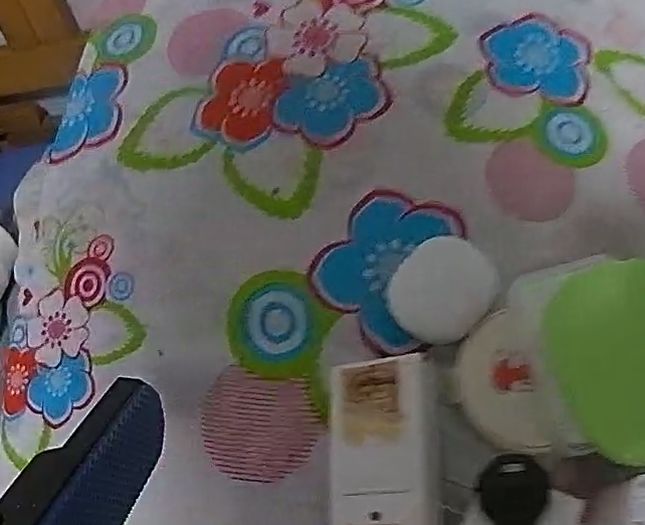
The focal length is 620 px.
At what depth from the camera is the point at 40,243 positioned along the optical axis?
344mm

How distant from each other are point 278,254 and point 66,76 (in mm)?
553

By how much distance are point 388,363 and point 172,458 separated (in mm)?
115

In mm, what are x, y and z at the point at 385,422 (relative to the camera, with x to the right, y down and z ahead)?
(25, 68, 256)

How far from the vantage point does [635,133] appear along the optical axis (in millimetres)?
339

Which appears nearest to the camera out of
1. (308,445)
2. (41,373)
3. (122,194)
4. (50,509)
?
(50,509)

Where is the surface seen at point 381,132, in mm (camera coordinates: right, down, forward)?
(34, -76, 356)

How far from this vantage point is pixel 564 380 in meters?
0.237

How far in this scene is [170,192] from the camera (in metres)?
0.351

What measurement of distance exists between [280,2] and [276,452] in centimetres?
30.5

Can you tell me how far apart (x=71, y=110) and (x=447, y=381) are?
0.977 ft

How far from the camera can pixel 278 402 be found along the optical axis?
0.958 ft

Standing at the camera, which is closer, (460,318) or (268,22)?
(460,318)

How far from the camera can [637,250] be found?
30.5 centimetres

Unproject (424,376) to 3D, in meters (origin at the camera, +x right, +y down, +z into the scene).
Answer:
(0.043, 0.050, 0.263)

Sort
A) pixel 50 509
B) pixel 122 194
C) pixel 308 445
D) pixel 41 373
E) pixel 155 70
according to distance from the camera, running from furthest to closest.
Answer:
pixel 155 70 → pixel 122 194 → pixel 41 373 → pixel 308 445 → pixel 50 509

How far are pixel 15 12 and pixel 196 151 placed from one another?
1.494 ft

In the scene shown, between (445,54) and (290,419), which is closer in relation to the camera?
(290,419)

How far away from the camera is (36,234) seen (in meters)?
0.347

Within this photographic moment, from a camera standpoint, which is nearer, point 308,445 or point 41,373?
point 308,445

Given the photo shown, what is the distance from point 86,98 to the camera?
1.286 ft

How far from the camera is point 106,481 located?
0.094 meters

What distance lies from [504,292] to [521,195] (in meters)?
0.060
